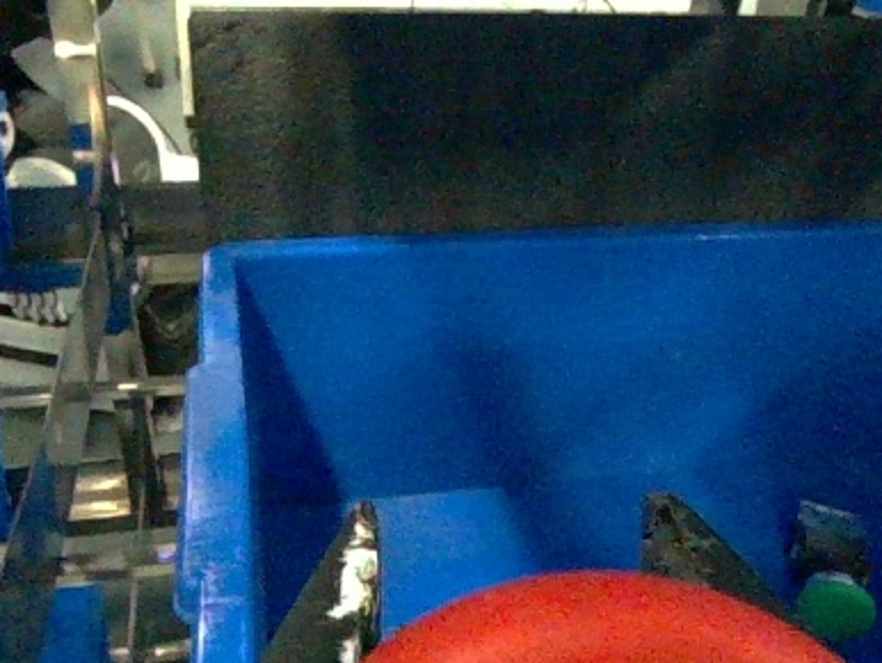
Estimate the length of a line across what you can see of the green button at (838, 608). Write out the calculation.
True size ~ 3.9 cm
Edge pixels: (801, 590), (872, 626)
Size in pixels = sqrt((872 - 801)**2 + (626 - 590)**2) = 80 px
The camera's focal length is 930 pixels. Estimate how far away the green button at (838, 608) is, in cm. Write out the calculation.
Depth = focal length * true size / size in pixels = 930 * 3.9 / 80 = 45.3 cm
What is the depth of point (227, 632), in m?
0.256
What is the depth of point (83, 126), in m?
0.862
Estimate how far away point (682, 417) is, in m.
0.569
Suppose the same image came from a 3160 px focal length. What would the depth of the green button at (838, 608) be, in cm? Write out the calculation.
Depth = focal length * true size / size in pixels = 3160 * 3.9 / 80 = 154.1 cm
